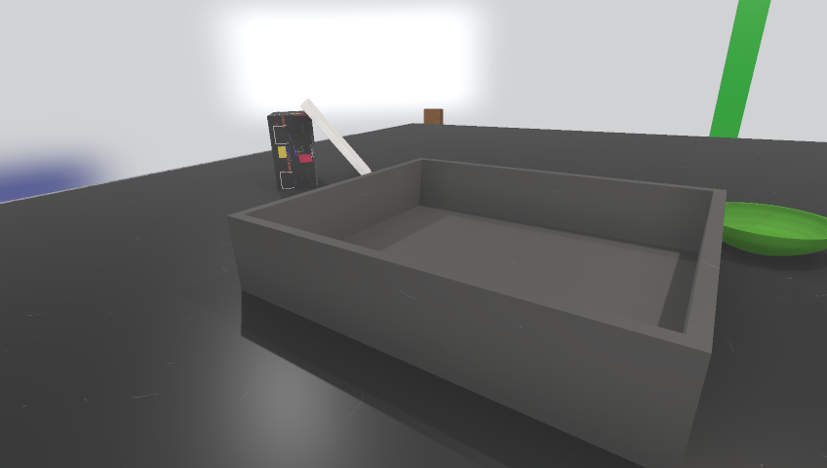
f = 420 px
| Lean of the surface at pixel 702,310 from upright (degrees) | 90 |
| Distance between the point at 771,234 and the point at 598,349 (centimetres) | 33.0 |
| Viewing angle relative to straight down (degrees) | 69 |
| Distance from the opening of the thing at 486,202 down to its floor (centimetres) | 5.2 |
